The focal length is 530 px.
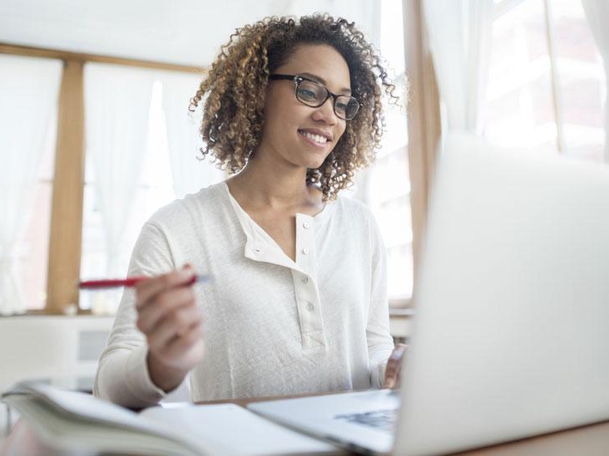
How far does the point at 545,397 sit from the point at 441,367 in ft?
0.57

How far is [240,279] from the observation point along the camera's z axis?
3.68 ft

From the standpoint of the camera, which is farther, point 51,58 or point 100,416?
point 51,58

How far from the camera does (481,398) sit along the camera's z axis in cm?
47

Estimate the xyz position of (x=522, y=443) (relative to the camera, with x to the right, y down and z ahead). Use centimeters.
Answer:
(22, 22, 53)

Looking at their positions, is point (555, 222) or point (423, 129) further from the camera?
point (423, 129)

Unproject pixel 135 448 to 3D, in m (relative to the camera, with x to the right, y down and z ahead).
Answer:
(-0.13, 0.17, 0.42)

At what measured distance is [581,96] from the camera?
2.06m

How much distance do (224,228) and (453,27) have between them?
192 centimetres

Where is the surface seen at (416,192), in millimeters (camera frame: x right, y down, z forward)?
(642, -205, 3025)

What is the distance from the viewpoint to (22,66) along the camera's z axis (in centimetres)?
504

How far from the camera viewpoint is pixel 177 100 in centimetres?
545

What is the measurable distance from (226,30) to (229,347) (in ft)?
14.4

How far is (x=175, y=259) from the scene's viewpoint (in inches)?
43.3

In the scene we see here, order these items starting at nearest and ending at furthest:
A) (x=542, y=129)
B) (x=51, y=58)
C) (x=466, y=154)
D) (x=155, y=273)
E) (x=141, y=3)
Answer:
(x=466, y=154) < (x=155, y=273) < (x=542, y=129) < (x=141, y=3) < (x=51, y=58)

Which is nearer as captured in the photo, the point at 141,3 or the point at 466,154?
the point at 466,154

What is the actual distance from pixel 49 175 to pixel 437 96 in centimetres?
384

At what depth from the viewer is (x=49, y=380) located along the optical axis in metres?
4.70

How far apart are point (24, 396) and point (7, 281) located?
4.82m

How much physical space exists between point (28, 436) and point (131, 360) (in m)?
0.18

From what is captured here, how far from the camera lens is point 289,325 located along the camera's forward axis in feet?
3.66

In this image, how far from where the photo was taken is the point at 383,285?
1362 millimetres

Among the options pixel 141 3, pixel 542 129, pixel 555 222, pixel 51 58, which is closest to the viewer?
pixel 555 222
